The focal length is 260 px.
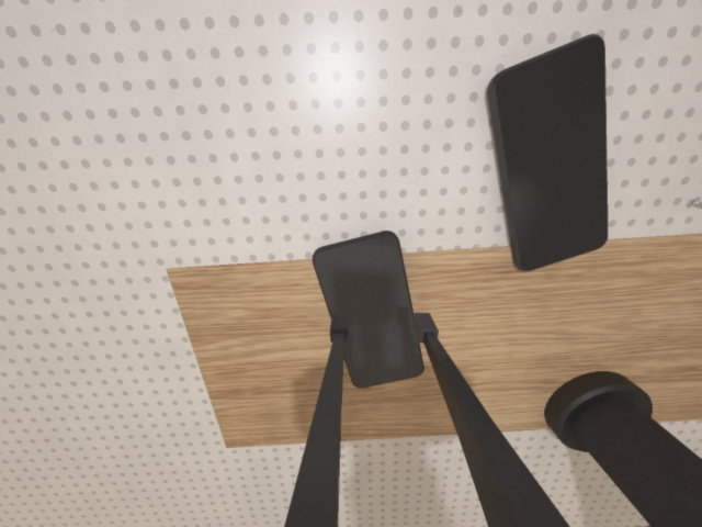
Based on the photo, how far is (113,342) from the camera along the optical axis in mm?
234

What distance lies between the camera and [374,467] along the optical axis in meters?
0.30

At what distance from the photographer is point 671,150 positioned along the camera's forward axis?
185mm

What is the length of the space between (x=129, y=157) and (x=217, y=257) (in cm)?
8.9

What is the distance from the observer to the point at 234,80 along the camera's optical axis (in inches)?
6.55

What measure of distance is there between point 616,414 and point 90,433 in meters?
0.52

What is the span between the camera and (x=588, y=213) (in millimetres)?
189

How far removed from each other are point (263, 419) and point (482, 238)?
27.5 cm

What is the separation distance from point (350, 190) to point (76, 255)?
0.23 m

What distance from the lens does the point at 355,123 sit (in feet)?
0.58

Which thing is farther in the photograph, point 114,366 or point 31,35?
point 114,366

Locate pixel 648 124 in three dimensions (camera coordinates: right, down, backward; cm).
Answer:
(20.7, -9.7, -17.9)

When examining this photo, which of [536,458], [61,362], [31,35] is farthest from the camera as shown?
[536,458]

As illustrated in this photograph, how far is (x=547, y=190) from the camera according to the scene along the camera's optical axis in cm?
18.3

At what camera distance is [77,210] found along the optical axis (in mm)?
193

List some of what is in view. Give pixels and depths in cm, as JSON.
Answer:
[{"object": "phone", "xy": [372, 306], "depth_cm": 21.3}]

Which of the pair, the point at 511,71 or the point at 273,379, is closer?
the point at 511,71

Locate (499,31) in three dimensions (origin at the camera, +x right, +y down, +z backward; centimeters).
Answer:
(9.2, -14.4, -15.9)
